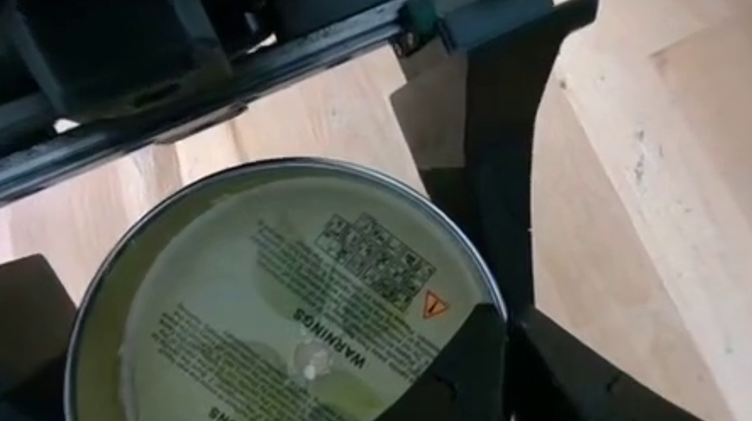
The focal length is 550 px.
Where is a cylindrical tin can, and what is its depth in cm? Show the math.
Location: (285, 293)
Endpoints: (79, 319), (494, 282)
Span in pixels = √((494 - 79)² + (319 - 282)²) = 417 px
Physical span ≈ 8.2 cm
Distance = focal length · physical span / span in pixels = 550 · 8.2 / 417 = 10.8 cm
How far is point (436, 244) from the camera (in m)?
0.116
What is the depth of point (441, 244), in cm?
11.6
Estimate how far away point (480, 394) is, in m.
0.067
